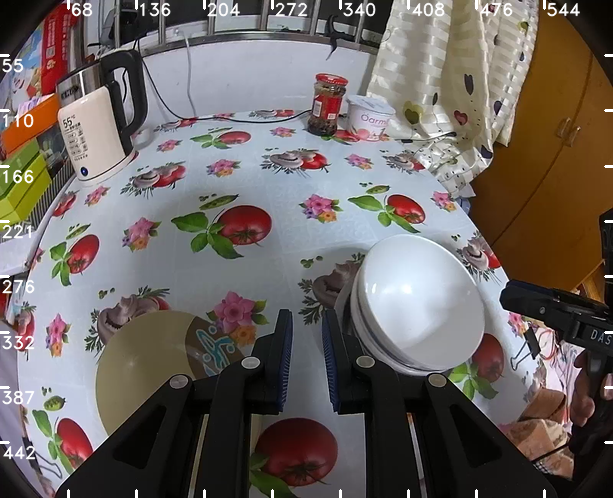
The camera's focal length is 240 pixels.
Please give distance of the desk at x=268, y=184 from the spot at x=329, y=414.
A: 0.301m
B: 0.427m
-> A
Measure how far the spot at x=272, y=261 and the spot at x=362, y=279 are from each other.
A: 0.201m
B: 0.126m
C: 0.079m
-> B
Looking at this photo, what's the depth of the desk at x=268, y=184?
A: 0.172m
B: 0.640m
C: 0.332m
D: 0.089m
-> C
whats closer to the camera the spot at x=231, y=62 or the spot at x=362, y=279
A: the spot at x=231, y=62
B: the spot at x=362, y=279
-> B
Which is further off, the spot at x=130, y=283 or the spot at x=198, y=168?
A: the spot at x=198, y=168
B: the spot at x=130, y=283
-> A
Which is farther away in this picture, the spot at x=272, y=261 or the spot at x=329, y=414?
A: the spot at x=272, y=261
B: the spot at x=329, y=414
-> A
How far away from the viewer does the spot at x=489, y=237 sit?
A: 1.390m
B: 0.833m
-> B
